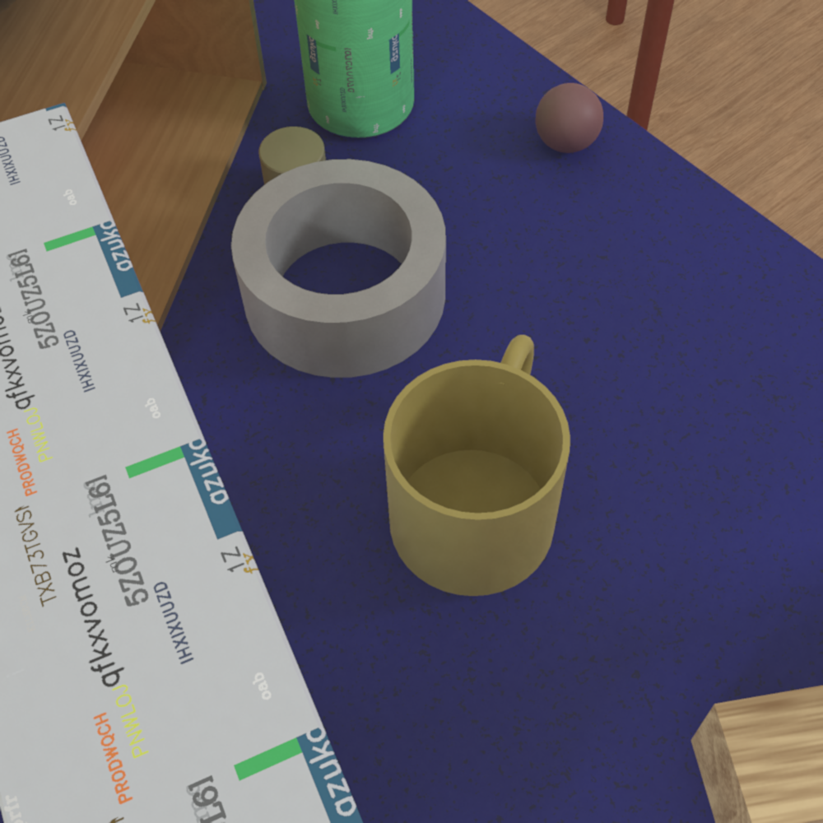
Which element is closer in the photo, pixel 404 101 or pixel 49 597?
pixel 49 597

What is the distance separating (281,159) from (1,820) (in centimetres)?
36.2

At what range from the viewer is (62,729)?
211 millimetres

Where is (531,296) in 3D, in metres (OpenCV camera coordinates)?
(0.066, -0.063, 0.625)

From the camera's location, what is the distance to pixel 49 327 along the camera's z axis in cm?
26.2

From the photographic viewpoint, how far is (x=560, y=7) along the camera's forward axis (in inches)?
67.70

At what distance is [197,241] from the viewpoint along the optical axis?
650 mm

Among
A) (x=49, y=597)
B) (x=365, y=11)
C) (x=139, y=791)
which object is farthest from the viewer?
(x=365, y=11)

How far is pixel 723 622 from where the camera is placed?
20.53 inches

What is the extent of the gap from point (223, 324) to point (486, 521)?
222 millimetres

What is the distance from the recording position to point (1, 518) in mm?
235

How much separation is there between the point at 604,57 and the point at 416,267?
3.950 feet

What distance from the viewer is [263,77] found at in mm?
713

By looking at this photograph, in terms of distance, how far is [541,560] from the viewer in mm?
537

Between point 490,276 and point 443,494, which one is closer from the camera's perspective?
point 443,494

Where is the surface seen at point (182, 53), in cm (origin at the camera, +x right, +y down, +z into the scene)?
(-14.3, -22.3, 70.7)

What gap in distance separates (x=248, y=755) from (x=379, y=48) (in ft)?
1.649

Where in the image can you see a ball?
(569, 118)
